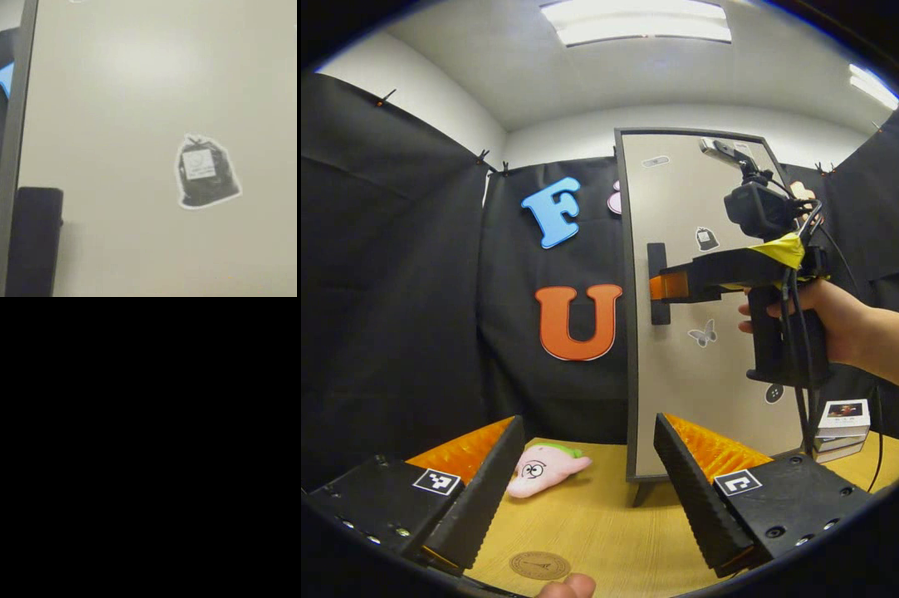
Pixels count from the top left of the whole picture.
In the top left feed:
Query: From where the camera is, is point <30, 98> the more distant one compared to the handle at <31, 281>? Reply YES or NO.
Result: YES
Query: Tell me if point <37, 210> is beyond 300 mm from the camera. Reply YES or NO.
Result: NO
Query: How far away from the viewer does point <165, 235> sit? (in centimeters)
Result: 17.8 cm
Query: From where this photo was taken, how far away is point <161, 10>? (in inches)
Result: 9.3 in
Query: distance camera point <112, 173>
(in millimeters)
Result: 195 mm
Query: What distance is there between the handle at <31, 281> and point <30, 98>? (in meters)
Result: 0.161 m
